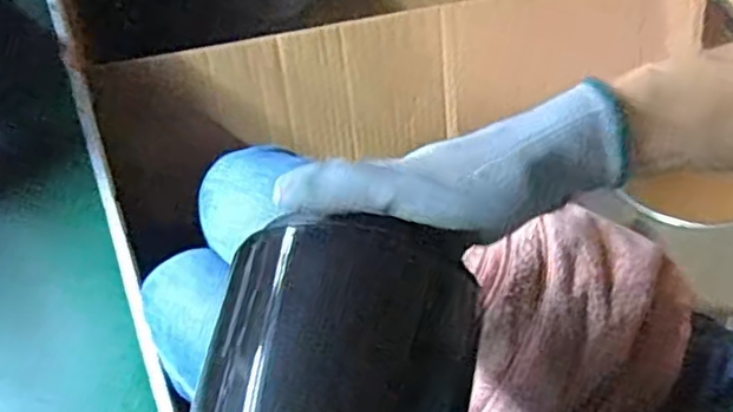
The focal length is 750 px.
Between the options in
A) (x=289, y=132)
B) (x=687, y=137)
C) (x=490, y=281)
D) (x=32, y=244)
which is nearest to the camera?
(x=687, y=137)

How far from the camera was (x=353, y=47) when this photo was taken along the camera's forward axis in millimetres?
753

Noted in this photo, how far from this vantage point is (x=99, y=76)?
0.700 meters

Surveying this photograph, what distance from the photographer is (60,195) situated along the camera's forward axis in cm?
64.5

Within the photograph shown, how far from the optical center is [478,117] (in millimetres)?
819

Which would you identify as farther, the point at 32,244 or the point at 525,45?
the point at 525,45

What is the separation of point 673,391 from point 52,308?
0.480m

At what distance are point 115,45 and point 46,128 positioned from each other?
0.994 ft

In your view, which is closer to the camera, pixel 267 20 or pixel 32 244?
pixel 32 244

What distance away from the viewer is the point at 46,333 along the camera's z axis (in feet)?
1.963

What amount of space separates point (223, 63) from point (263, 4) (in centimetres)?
28.6

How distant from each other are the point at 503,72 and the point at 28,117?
0.474m

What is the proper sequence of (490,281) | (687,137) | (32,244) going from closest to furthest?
1. (687,137)
2. (490,281)
3. (32,244)

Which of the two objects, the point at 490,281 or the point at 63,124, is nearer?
the point at 490,281

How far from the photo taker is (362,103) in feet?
2.538

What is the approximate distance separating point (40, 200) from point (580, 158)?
48.6 cm

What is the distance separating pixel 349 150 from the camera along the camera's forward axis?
2.557 ft

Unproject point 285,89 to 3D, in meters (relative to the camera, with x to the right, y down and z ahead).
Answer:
(-0.082, -0.116, 0.754)

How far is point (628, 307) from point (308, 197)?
269 millimetres

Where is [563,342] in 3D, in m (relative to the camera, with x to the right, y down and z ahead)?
(0.127, 0.089, 0.488)

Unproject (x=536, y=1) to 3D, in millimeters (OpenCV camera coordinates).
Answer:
(172, -207, 791)

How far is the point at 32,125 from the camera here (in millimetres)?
644

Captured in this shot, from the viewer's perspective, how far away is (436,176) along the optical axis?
0.329 m
